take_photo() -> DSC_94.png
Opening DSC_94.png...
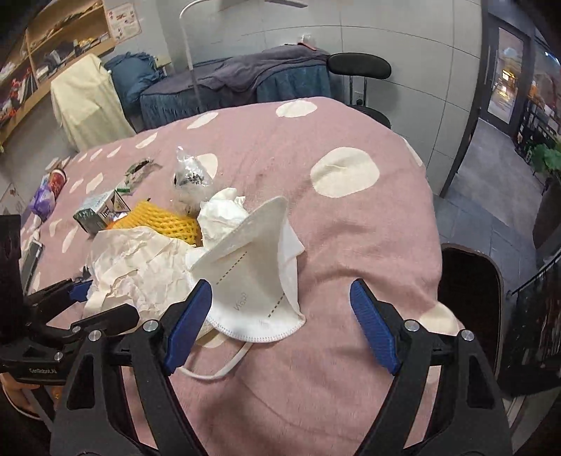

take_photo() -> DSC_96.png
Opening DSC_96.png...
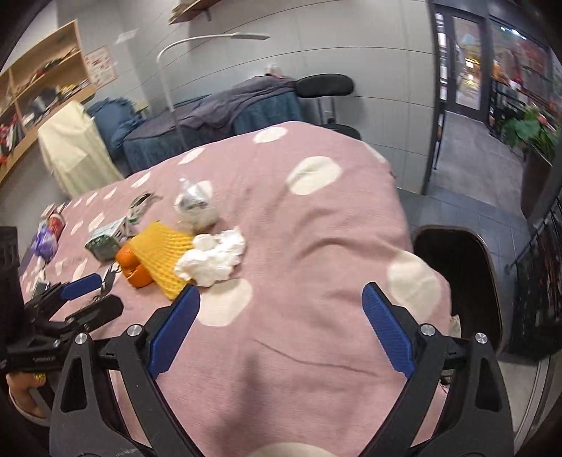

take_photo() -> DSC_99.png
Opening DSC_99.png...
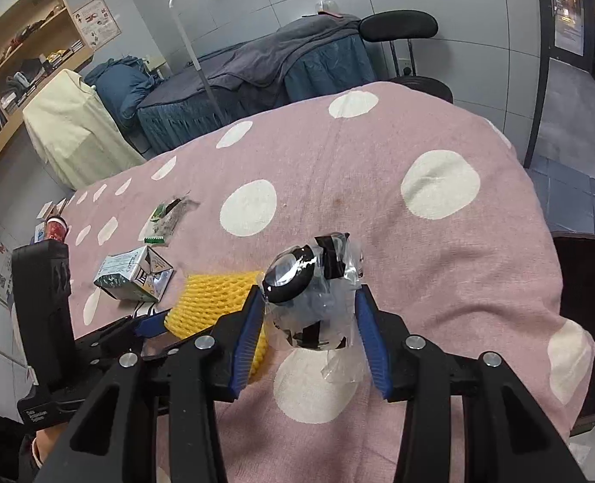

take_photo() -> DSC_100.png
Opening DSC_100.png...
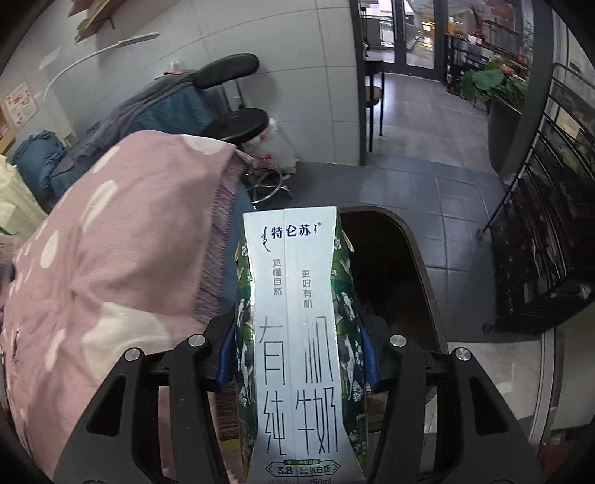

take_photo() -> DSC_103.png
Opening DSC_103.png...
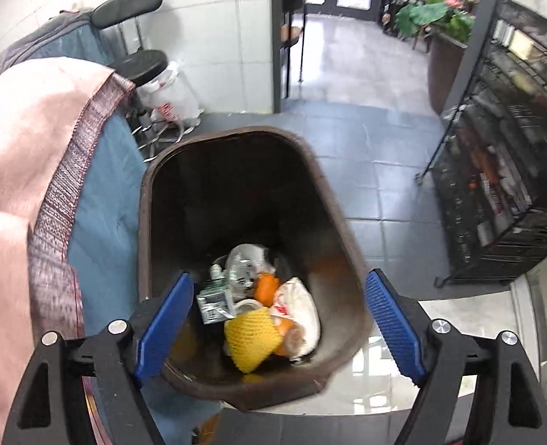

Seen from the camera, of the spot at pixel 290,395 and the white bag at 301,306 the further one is the white bag at 301,306.
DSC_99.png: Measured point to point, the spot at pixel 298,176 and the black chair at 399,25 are 969 millimetres apart.
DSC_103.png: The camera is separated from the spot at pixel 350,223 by 887 millimetres.
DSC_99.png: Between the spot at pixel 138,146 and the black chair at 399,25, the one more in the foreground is the black chair at 399,25.
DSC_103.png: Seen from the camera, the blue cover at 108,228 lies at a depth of 224 millimetres.
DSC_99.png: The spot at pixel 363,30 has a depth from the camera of 787 millimetres.
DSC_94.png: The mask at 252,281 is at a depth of 165 millimetres.
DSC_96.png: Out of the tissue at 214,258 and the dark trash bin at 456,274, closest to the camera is the tissue.
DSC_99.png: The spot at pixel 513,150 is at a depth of 258 millimetres.
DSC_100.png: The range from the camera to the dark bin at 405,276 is 333 millimetres.
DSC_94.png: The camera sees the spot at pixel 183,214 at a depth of 228 millimetres.
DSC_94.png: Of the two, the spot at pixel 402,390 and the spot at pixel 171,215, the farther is the spot at pixel 171,215.
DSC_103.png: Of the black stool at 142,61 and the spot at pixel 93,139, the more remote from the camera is the black stool at 142,61.
